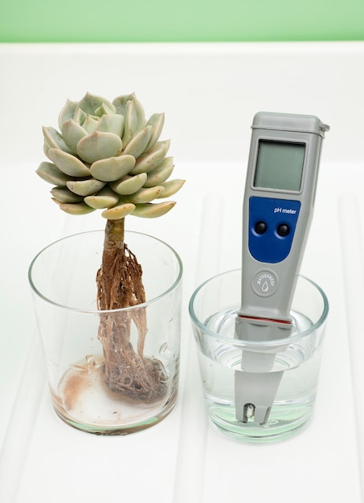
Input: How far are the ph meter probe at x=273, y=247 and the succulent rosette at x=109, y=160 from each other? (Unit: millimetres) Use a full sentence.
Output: The distance from the ph meter probe at x=273, y=247 to the succulent rosette at x=109, y=160 is 110 millimetres.
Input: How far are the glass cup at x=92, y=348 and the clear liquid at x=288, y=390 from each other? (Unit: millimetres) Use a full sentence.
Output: The distance from the glass cup at x=92, y=348 to the clear liquid at x=288, y=390 is 115 millimetres.
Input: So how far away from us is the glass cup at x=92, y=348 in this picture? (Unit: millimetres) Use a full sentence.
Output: The depth of the glass cup at x=92, y=348 is 728 millimetres.
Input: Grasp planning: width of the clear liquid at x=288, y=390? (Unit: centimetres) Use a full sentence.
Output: The width of the clear liquid at x=288, y=390 is 7.5 centimetres.
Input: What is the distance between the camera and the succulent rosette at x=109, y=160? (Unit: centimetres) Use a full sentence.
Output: The estimated depth of the succulent rosette at x=109, y=160 from the camera is 64.5 centimetres.
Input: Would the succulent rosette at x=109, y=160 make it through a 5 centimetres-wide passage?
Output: No.
